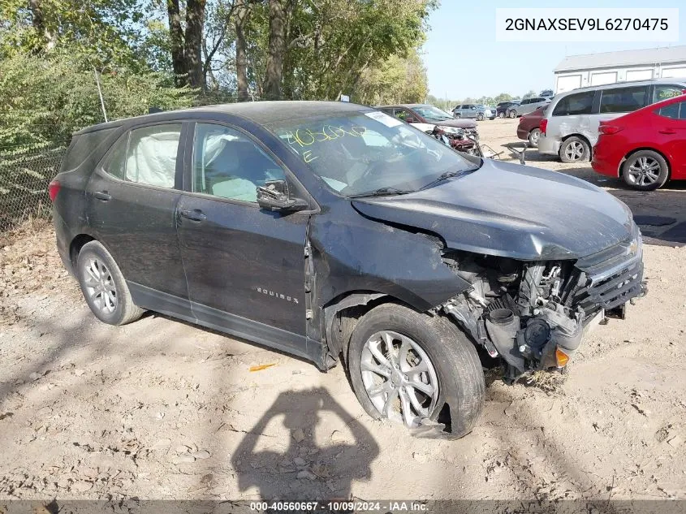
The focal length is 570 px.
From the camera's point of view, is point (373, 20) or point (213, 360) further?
point (373, 20)

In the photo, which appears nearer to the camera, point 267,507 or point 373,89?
point 267,507

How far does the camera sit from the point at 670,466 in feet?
9.20

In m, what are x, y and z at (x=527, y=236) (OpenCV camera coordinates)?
(0.90, -0.10, 2.76)

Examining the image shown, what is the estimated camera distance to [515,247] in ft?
8.96

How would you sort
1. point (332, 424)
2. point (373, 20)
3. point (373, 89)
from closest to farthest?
point (332, 424) → point (373, 20) → point (373, 89)

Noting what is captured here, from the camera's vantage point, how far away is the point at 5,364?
4.57 m

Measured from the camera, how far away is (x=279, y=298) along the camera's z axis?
3.50m

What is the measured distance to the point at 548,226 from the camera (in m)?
2.88

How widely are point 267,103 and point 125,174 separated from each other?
126 cm

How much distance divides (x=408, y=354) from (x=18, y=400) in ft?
9.27

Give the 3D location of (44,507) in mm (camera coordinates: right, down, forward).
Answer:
(-1525, 1276, 2893)

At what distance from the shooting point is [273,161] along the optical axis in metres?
3.53

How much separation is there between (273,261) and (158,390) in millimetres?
1373

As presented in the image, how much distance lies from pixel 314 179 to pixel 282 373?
1468mm

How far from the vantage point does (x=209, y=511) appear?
2812 millimetres

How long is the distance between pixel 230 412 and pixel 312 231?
132 centimetres

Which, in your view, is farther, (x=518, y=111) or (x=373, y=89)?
(x=373, y=89)

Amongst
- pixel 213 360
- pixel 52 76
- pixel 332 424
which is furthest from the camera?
pixel 52 76

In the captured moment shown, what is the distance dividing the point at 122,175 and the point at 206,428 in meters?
2.16

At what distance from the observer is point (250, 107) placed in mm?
4051

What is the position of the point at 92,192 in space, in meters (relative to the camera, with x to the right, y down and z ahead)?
(-2.04, -0.52, 4.62)

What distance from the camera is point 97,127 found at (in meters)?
4.89
